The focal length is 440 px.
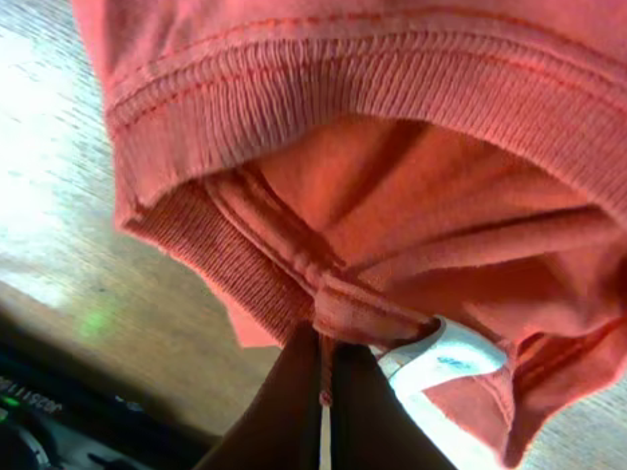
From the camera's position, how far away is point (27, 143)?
0.193 meters

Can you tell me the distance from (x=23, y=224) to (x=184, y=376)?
11.1 centimetres

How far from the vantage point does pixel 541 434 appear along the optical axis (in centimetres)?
21.3

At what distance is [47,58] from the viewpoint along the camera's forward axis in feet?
0.571

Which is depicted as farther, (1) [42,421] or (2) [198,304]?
(1) [42,421]

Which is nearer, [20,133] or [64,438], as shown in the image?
[20,133]

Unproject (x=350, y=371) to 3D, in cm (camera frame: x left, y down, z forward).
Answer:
(-0.6, 2.3, 7.4)

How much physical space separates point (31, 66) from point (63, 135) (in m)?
0.029

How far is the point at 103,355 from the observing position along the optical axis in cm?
24.3

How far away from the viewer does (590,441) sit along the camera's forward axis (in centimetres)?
21.0

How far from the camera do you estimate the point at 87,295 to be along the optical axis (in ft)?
0.739

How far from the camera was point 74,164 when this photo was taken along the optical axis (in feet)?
0.633

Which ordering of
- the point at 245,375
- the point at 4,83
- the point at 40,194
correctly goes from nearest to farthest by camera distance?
the point at 4,83 → the point at 40,194 → the point at 245,375

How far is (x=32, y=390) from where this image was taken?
24.2 cm

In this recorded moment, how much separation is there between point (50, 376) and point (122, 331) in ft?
0.201

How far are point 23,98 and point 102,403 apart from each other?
17.0cm

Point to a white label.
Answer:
(444, 360)

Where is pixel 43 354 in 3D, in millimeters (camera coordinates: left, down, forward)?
(154, 68, 251)

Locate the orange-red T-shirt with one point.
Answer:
(437, 197)
